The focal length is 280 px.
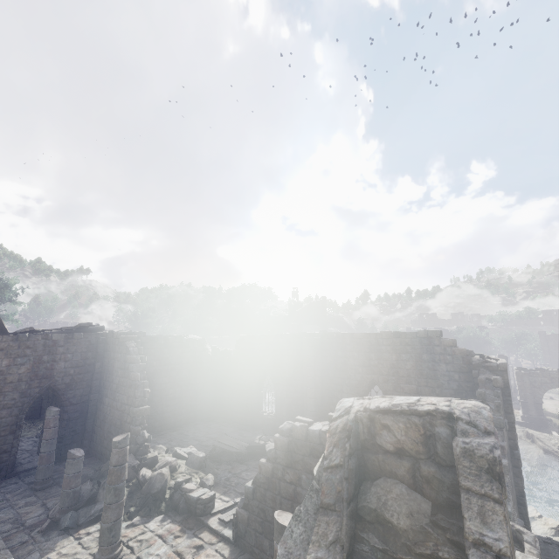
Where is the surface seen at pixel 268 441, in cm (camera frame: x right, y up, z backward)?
(-65, -965, -1664)

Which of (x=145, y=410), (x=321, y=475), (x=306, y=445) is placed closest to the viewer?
(x=321, y=475)

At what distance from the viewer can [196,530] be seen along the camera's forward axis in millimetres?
9602

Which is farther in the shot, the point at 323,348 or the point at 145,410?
the point at 323,348

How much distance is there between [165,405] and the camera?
2053 cm

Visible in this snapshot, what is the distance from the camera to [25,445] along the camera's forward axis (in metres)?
17.7

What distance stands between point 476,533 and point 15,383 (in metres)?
19.9

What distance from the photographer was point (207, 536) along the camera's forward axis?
30.5 feet

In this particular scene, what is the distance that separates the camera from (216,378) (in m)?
24.1

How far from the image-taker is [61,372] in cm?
1596

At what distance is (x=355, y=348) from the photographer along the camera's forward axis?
17438 mm

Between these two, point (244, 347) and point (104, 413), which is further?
point (244, 347)

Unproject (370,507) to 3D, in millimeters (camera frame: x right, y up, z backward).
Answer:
(742, -1849, -2271)

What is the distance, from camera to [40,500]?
11.6m

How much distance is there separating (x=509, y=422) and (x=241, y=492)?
1214 cm

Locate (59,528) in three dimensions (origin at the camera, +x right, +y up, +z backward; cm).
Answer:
(-766, -869, -974)

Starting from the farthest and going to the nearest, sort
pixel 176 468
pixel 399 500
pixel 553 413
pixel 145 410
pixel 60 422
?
pixel 553 413 > pixel 60 422 > pixel 145 410 > pixel 176 468 > pixel 399 500

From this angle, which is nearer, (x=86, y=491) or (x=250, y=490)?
(x=250, y=490)

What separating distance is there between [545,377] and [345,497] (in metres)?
45.2

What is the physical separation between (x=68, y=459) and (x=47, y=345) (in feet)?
25.0

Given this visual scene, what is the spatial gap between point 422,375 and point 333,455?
48.6 feet

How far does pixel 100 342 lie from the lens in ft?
57.3

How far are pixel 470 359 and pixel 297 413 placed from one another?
36.5ft
